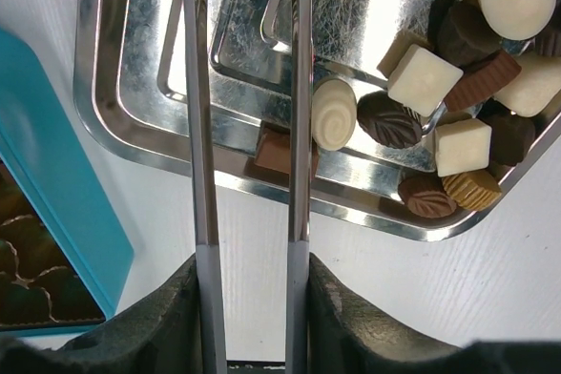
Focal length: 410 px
The gripper must shift which way to line up with the chocolate, left or right? -> Right.
Does the end effector have to travel left to line up with the teal compartmented box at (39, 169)? -> yes
how far forward must the claw go to be level with the teal compartmented box -> 67 mm from the fingertips.
How far does the hand need to go straight ahead to be even with the chocolate? -> 86 mm along the approach axis.
